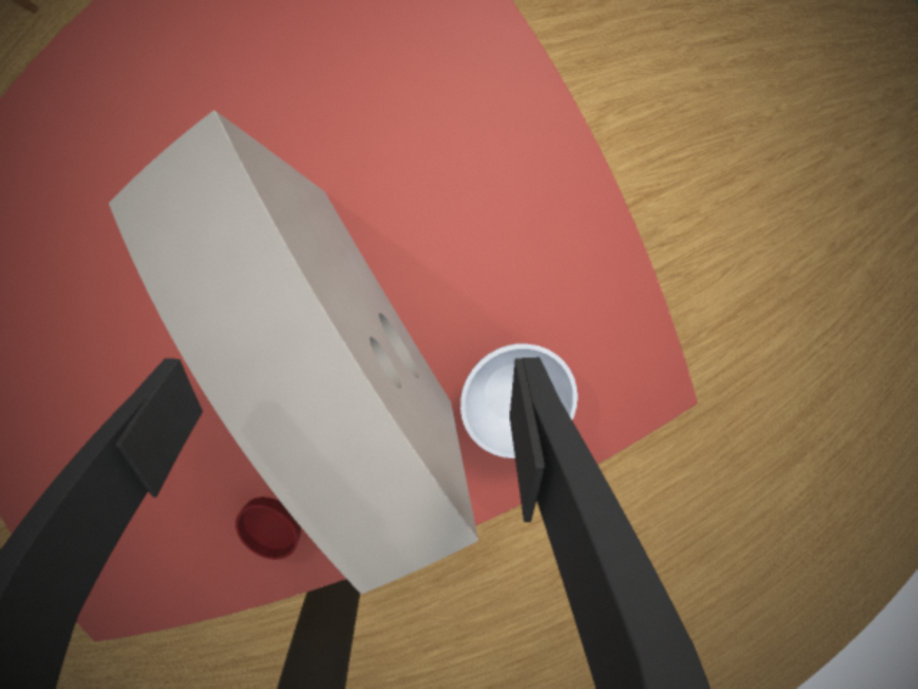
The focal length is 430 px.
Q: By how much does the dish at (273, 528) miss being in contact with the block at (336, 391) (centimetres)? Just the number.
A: 11.4
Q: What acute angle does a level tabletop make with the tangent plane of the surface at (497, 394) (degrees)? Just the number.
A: 0
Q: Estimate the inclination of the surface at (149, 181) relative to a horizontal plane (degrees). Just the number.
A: 0
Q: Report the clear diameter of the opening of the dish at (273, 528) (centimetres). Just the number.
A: 5.3
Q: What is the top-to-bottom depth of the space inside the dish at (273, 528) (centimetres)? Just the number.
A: 1.2
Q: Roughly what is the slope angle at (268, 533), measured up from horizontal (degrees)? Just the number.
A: 0
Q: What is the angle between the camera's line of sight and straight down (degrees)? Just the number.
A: 11
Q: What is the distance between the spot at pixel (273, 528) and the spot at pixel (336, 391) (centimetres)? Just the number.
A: 27.0
